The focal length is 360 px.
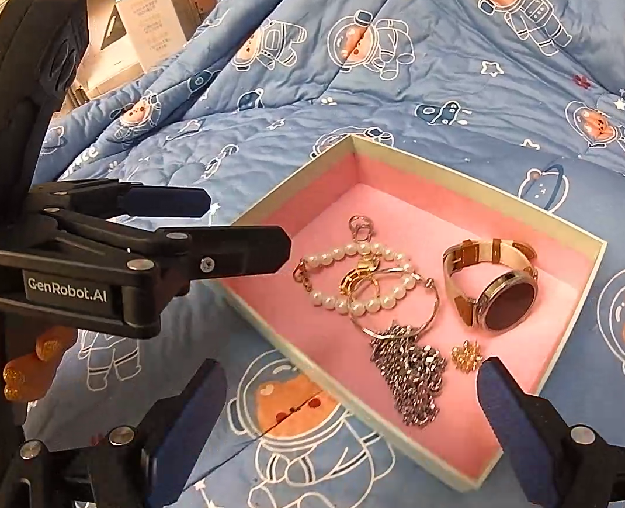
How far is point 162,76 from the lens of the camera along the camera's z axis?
45.6 cm

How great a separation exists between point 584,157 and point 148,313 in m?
0.36

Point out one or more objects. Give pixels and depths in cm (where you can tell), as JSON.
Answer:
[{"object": "watch", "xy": [492, 283]}, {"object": "box", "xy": [573, 294]}, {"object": "soft quilted cloth duvet", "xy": [468, 61], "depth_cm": 34.3}, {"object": "quilt", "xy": [527, 78], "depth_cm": 31.5}]

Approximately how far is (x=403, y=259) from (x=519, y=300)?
0.08 metres

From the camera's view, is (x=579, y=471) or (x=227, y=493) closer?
(x=579, y=471)

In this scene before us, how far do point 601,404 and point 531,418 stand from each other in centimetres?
11.8

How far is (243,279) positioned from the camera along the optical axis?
0.842 ft

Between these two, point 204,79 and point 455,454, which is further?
point 204,79

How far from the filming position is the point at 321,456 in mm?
164

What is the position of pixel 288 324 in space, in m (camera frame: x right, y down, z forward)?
(-0.016, 0.044, 0.224)

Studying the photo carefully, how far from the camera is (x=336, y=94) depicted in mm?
402

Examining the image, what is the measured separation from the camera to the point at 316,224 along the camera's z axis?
10.80 inches

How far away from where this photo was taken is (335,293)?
229mm

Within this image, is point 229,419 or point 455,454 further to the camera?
point 229,419

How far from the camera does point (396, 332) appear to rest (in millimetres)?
199

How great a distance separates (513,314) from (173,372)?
0.21 m

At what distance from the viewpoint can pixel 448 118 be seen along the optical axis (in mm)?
340

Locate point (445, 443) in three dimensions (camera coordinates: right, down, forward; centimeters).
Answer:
(6.5, 9.5, 15.3)
